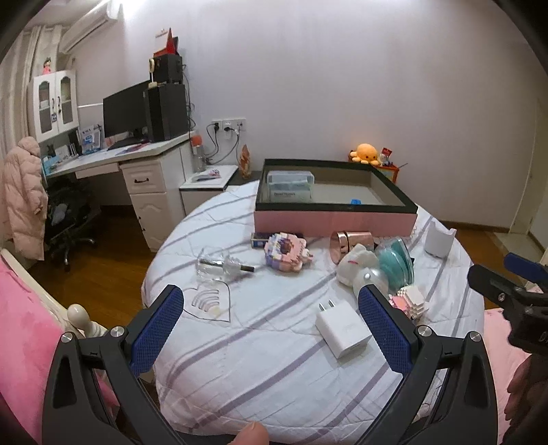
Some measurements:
Ranking the white desk at (136,164) and the pink box at (334,220) by depth, the farther comes out as the white desk.
Measured in 3D, the distance from the white desk at (136,164) to the pink box at (334,220) is 44 in.
The white charger at (343,326) lies at roughly 7 in from the camera.
Of the surface at (324,310) and the rose-gold cylinder at (350,239), the shallower in depth is the surface at (324,310).
distance from the surface at (356,54) to the white charger at (343,326) is roughly 62 in
The straight-line distance between the surface at (249,217) and the surface at (438,270) is 13 in.
